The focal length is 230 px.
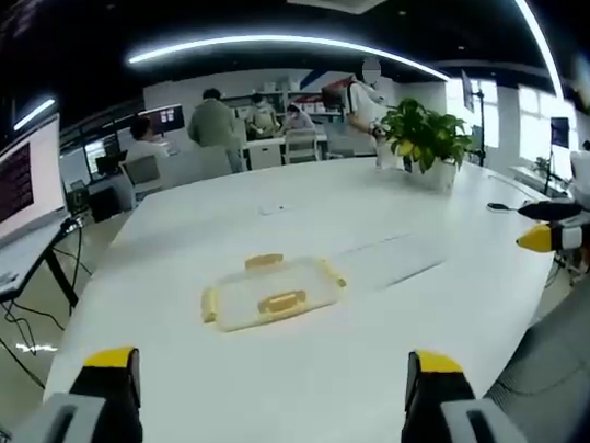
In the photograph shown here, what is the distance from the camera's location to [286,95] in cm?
549.0

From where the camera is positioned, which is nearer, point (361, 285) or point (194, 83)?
point (361, 285)

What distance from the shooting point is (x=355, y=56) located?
4.96m

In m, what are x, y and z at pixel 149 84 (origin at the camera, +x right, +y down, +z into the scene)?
(-3.330, -3.405, 3.994)

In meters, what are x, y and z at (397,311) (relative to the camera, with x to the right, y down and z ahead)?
(0.139, 0.115, 0.268)

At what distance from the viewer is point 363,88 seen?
62.06 inches

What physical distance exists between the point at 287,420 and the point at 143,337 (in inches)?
8.70

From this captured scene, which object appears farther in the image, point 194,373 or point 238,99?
point 238,99

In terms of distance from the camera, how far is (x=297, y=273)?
0.36 meters

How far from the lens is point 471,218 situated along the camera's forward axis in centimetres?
52.1

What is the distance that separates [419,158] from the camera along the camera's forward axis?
69.1cm

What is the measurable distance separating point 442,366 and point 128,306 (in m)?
0.41

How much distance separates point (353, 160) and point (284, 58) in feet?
17.30

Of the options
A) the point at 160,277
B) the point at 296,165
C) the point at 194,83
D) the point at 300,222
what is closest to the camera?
the point at 160,277

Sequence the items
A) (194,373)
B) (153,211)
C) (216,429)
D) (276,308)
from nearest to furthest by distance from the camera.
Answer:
(216,429), (194,373), (276,308), (153,211)

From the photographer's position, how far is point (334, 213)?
0.58 m

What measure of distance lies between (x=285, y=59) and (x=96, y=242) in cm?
575.7

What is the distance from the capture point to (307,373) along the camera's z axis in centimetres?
20.1

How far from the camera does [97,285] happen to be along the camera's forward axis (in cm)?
33.8

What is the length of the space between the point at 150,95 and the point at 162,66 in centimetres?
79.2

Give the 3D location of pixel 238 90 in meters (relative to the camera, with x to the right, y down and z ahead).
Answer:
(-1.336, -3.323, 5.009)

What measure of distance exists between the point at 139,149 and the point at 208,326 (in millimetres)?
2225

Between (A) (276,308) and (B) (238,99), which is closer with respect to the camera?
(A) (276,308)
